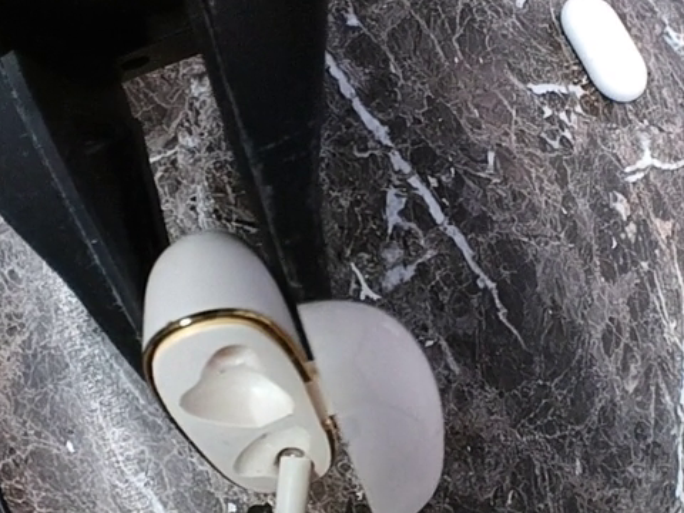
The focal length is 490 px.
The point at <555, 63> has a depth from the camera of 9.4 in.
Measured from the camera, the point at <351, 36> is 8.6 in away.
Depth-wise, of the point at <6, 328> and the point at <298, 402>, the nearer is the point at <298, 402>.
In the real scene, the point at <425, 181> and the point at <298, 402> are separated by 6.2 in, point to point.
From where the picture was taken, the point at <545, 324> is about 8.4 in away.
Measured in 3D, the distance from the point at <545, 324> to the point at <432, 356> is 2.3 in.
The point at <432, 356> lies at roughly 7.9 in from the camera.
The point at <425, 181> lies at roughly 8.4 in from the camera.
